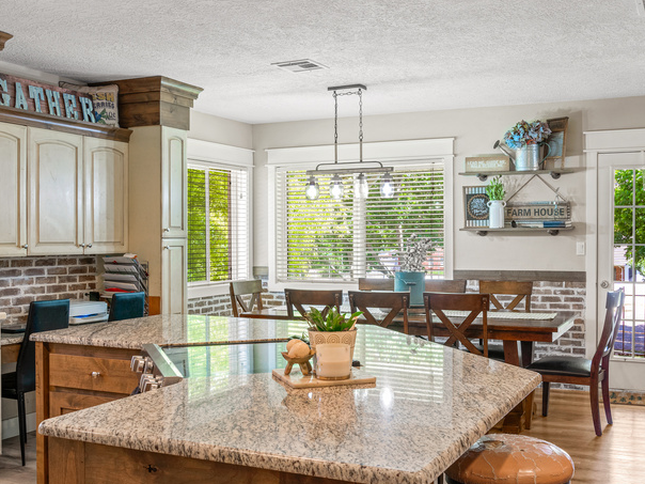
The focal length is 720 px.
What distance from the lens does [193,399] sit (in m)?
1.85

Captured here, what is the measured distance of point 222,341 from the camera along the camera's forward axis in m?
2.77

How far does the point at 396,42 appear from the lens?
4163 millimetres

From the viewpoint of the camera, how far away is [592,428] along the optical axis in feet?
15.4

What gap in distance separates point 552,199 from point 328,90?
2.08 metres

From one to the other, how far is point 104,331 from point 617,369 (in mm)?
4328

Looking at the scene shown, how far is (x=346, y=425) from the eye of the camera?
1.55 metres

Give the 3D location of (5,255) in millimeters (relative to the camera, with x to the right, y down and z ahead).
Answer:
(-1877, 85, 4449)

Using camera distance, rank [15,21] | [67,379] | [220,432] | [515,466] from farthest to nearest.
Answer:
[15,21]
[67,379]
[515,466]
[220,432]

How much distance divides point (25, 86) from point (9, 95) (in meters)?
0.12

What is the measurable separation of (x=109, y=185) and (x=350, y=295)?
2014mm

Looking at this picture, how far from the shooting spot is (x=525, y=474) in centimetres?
187

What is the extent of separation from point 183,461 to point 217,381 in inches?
22.0

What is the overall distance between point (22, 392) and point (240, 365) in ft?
7.84

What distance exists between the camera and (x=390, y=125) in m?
6.55

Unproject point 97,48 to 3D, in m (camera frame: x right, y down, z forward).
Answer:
(-1.33, -1.15, 4.43)

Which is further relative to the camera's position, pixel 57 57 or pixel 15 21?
pixel 57 57

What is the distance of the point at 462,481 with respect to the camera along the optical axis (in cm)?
191

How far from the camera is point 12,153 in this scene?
14.8ft

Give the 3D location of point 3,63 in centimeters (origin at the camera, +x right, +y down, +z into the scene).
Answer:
(-203, -114, 480)

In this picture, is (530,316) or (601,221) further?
(601,221)

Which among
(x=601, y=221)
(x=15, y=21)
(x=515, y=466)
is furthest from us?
(x=601, y=221)

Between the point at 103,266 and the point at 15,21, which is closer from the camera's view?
the point at 15,21
